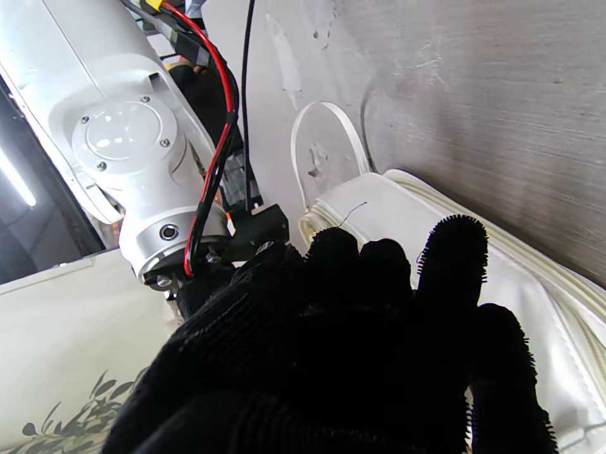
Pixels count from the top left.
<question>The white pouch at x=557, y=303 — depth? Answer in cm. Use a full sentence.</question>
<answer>The white pouch at x=557, y=303 lies at roughly 16.7 cm from the camera.</answer>
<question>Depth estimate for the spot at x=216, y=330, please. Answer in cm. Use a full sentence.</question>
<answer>The z-distance from the camera to the spot at x=216, y=330 is 8.2 cm.</answer>
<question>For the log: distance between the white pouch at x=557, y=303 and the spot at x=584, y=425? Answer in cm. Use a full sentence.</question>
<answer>The segment joining the white pouch at x=557, y=303 and the spot at x=584, y=425 has a length of 5.9 cm.</answer>
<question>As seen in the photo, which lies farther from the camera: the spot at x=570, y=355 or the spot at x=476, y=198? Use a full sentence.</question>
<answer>Out of the spot at x=570, y=355 and the spot at x=476, y=198, the one further from the camera is the spot at x=476, y=198.</answer>
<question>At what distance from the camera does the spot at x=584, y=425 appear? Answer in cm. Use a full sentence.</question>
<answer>The camera depth at the spot at x=584, y=425 is 15.5 cm.</answer>
